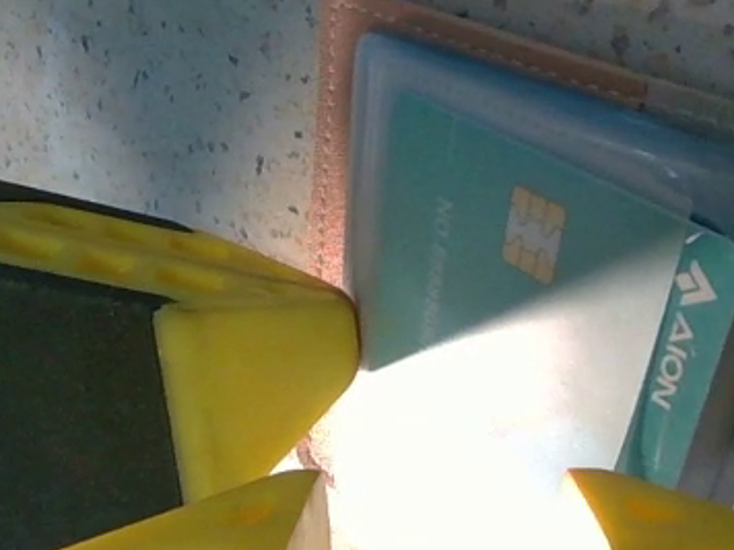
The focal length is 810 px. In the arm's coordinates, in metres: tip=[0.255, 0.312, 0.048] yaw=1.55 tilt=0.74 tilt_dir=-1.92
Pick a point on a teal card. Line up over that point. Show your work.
Teal card: at (493, 305)
Going straight down, the gripper lands at: (555, 431)
Error right in the image ~ -0.010 m
Error up in the image ~ 0.016 m
Image right, in the arm's axes = (cos(yaw), sin(yaw)) = (cos(1.55), sin(1.55)) = (0.021, 1.000)
Image up, in the arm's axes = (-sin(yaw), cos(yaw)) = (-1.000, 0.021)
Move = error right * image right + error up * image up = -0.010 * (0.021, 1.000) + 0.016 * (-1.000, 0.021) = (-0.016, -0.010) m
New position = tip + move = (0.255, 0.312) + (-0.016, -0.010) = (0.239, 0.302) m
Distance to move = sqrt((-0.016)**2 + (-0.010)**2) = 0.019 m
Lined up before the move (within 0.02 m)? 0.019 < 0.02, so yes
